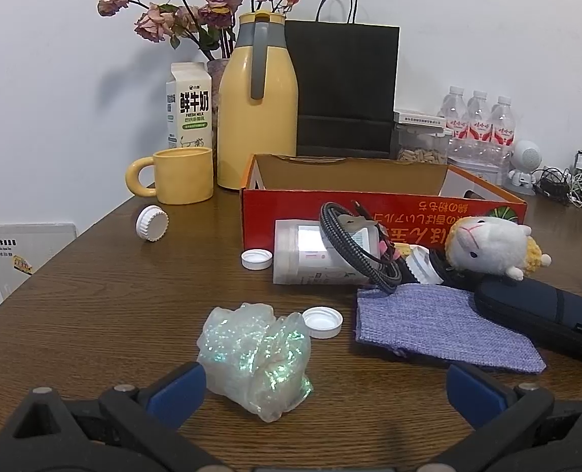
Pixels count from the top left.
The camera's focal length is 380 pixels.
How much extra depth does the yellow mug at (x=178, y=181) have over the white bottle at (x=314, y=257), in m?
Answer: 0.268 metres
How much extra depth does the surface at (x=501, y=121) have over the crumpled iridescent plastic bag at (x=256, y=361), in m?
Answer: 0.586 metres
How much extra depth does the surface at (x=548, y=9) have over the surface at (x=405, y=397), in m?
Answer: 0.465 metres
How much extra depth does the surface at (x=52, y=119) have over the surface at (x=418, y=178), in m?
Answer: 0.260 metres
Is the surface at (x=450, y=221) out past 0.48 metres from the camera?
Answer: No
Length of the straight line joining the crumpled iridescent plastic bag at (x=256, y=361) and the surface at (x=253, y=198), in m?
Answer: 0.213 metres
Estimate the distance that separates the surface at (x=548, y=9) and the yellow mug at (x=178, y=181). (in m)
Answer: 0.959 metres
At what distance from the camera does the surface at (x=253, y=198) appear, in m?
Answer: 0.363 metres
